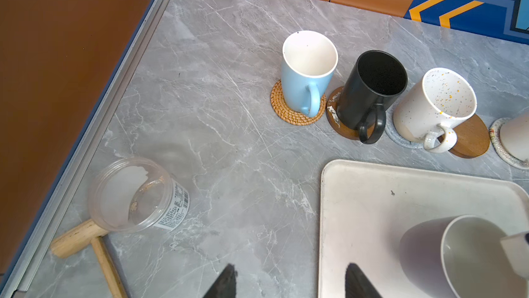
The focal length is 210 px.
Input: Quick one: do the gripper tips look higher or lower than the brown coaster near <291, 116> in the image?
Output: lower
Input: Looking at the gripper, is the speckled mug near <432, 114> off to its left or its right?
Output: right
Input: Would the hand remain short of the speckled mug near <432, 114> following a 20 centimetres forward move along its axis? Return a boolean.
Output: true
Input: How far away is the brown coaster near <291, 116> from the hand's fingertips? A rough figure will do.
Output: around 32 centimetres
